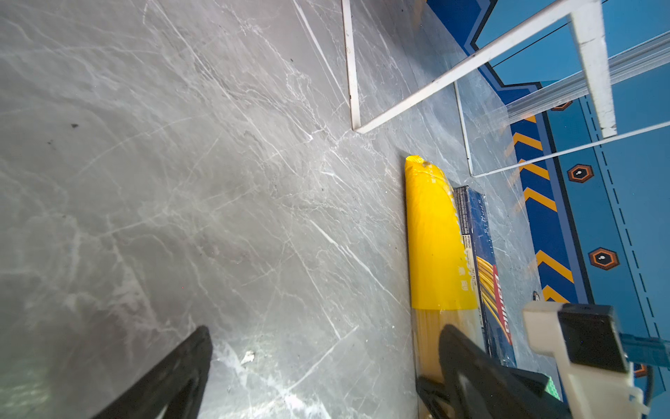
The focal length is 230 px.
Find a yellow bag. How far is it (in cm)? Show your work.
Pixel: (440, 280)
Edge pixels: (435, 166), (445, 309)
Size in the image = sqrt((445 - 435)**2 + (309 - 166)**2) = 143 px
True size ~ 14.3 cm
Depth = focal length * true size / size in the image = 230 * 14.3 / 143 = 23.0 cm
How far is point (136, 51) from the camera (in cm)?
13.1
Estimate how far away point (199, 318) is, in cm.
12.6
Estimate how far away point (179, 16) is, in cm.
14.9
